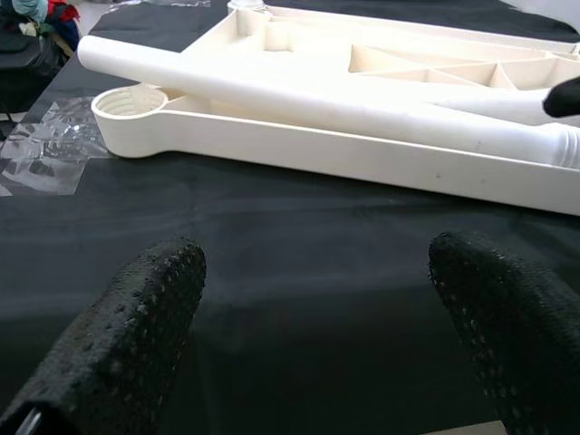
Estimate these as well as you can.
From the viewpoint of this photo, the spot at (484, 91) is 27.1 centimeters away.
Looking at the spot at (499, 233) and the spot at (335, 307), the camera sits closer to the spot at (335, 307).
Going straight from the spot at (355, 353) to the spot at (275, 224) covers 8.5 centimeters.
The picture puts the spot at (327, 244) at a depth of 21.4 centimeters.
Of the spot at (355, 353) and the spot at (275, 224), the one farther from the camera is the spot at (275, 224).
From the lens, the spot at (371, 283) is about 19.7 centimeters away.
